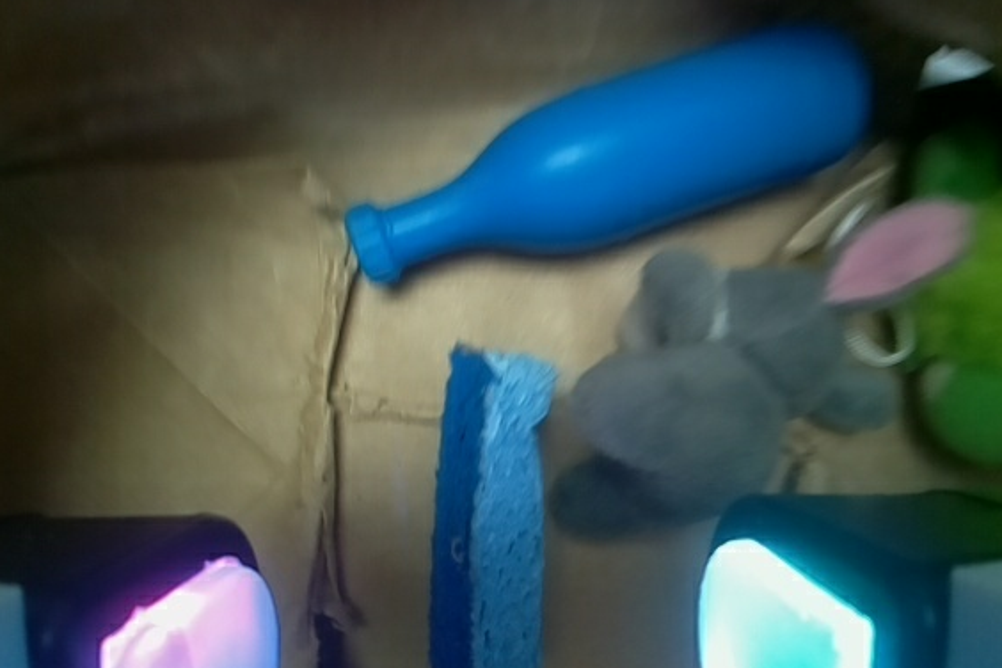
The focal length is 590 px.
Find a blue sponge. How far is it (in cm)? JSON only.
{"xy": [487, 551], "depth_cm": 10.8}
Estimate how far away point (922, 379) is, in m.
0.128
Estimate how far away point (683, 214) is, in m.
0.126
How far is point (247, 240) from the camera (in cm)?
13.7
